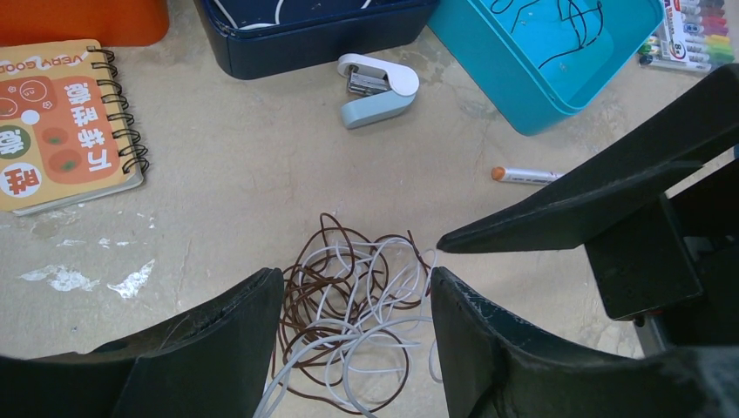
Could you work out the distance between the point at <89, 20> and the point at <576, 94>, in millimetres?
416 millimeters

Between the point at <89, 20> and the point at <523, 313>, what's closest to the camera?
The point at <89, 20>

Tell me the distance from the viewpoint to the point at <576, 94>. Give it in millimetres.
380 millimeters

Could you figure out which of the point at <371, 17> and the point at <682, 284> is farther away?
The point at <371, 17>

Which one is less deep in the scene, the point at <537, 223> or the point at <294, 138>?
The point at <537, 223>

